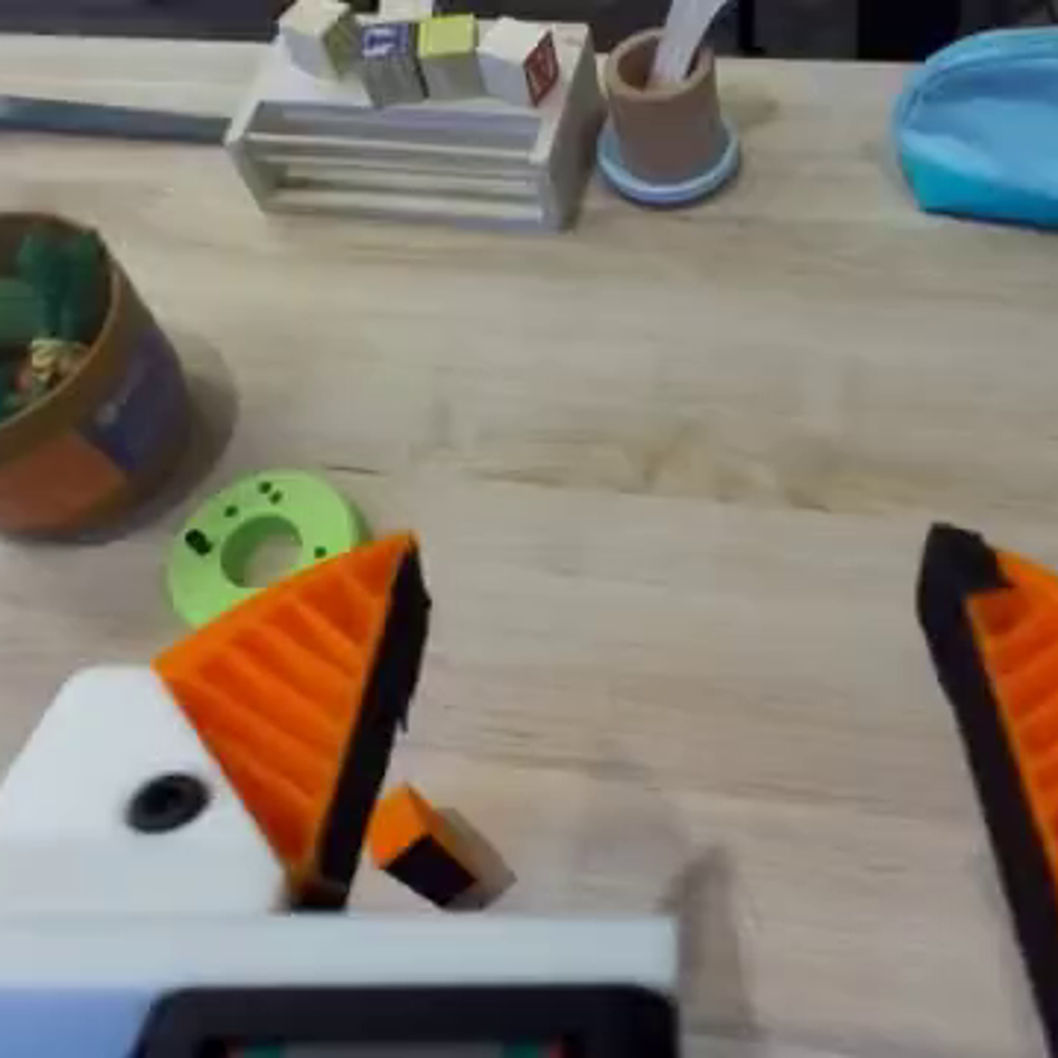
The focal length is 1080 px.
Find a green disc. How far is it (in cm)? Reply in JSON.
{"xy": [280, 504], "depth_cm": 50.3}
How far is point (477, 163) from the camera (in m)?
0.59
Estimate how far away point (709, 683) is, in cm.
46.4
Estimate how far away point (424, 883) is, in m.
0.38
